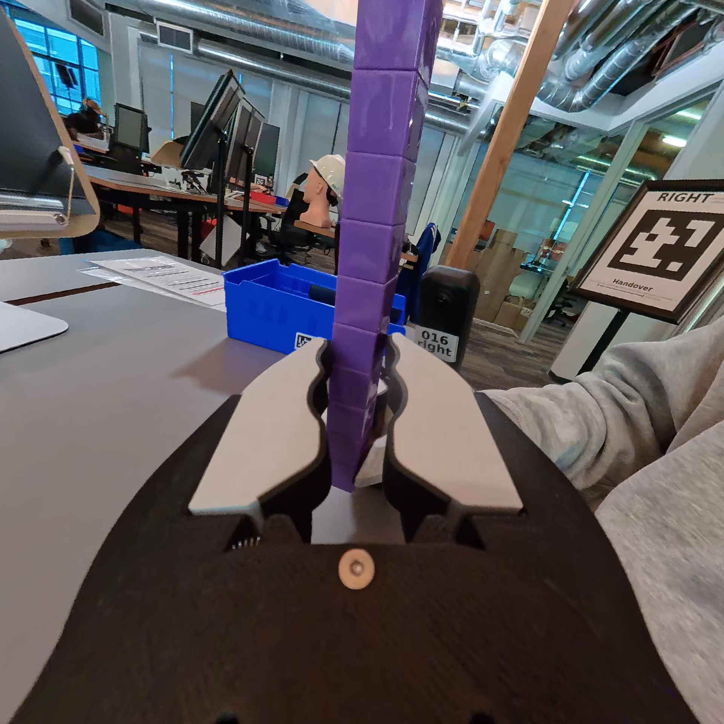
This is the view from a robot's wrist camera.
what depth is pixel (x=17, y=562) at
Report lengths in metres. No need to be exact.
approx. 0.18 metres

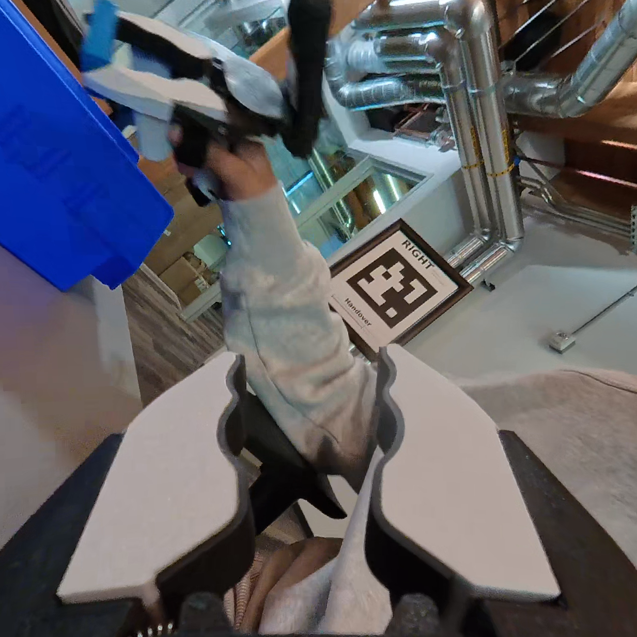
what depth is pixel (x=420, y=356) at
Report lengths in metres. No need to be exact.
approx. 3.17 metres

